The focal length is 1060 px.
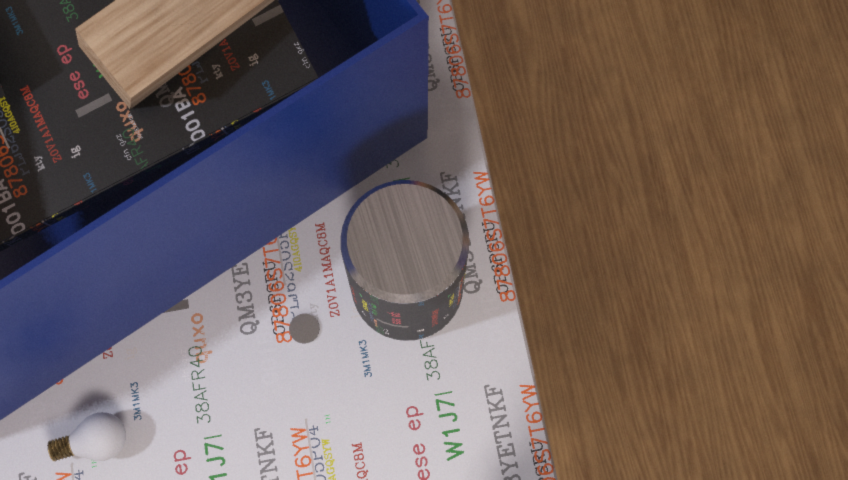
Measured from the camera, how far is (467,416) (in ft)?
2.25

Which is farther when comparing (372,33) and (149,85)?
(372,33)

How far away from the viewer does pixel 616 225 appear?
1526 mm

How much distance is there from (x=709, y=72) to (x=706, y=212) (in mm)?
223

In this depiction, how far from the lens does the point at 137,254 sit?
60.2 centimetres

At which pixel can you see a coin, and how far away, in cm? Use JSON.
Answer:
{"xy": [304, 328], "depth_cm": 69.9}

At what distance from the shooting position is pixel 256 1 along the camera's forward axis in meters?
0.60

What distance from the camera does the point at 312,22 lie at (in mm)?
765

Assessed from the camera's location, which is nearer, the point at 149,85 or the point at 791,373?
the point at 149,85

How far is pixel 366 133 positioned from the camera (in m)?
0.67

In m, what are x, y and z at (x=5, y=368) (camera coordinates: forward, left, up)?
(0.620, 0.244, -0.075)

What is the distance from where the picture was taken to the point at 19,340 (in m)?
0.60

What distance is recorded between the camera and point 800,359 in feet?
4.82

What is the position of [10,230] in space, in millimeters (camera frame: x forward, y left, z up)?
(622, 242, 6)

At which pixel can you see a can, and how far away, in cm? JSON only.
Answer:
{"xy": [405, 258], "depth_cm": 60.1}

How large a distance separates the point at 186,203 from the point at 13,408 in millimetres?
206

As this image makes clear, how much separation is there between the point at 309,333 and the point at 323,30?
222 millimetres

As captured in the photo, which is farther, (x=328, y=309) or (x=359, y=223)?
(x=328, y=309)

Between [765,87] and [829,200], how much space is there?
194 mm
